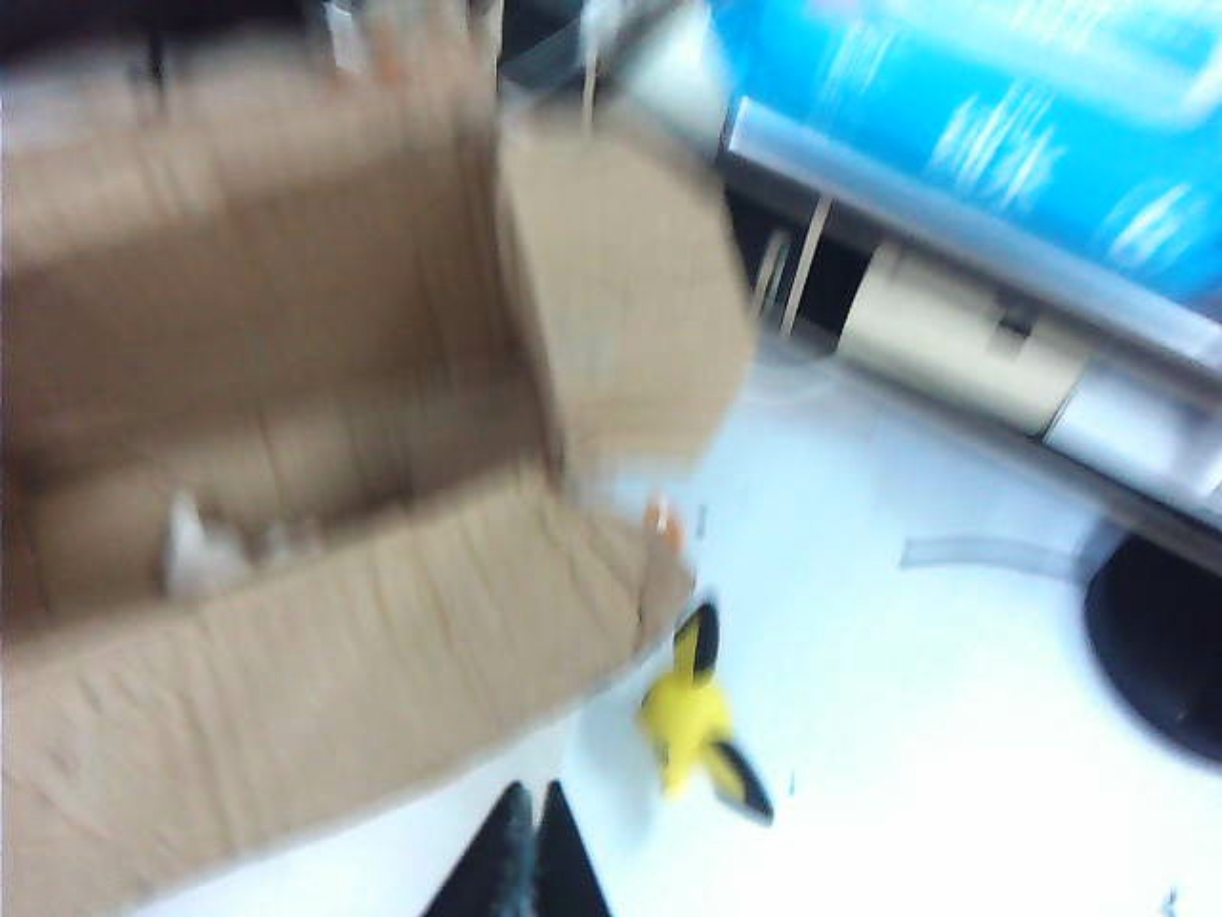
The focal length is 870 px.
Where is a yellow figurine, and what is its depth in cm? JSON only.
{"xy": [684, 707], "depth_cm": 27.7}
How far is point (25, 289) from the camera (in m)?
0.246
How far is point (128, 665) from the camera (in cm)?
19.3
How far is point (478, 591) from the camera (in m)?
0.204
